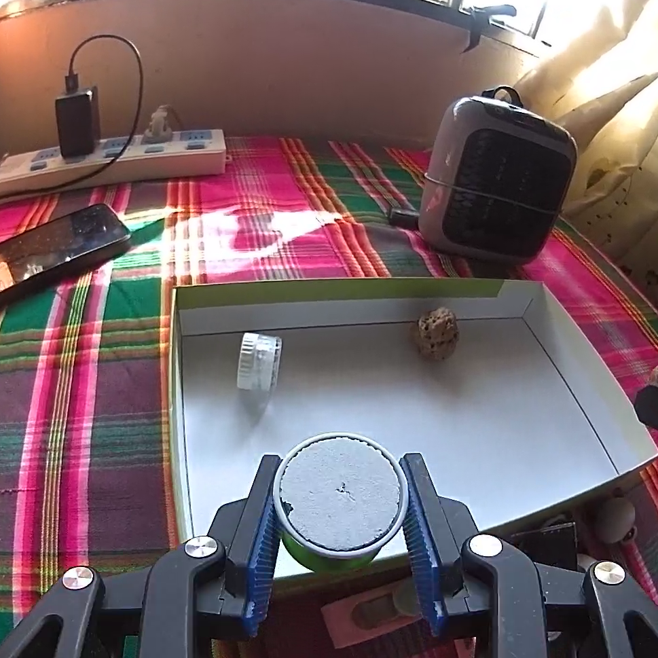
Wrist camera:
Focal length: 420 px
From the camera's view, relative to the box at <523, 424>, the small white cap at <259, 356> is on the left.
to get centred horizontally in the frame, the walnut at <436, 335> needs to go left.
